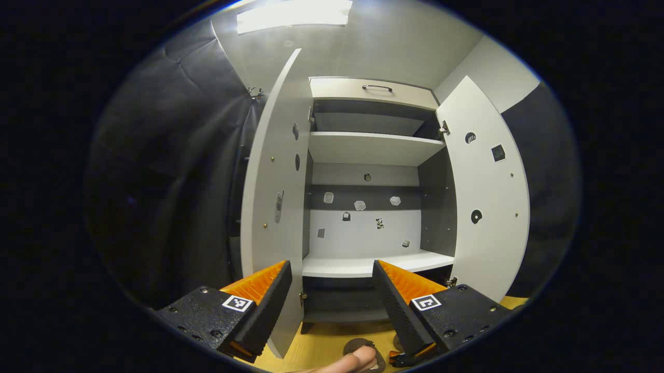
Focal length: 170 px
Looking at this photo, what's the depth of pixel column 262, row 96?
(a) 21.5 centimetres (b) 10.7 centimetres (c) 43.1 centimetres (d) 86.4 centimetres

d

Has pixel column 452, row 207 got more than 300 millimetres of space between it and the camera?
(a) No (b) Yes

b

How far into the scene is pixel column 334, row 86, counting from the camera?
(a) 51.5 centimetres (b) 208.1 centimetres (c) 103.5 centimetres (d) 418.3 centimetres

a

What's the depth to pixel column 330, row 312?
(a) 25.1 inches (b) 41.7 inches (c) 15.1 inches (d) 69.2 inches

c

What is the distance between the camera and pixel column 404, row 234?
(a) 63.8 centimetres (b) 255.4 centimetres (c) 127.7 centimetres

a

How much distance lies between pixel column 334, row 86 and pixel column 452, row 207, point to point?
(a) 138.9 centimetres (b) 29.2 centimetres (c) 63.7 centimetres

c

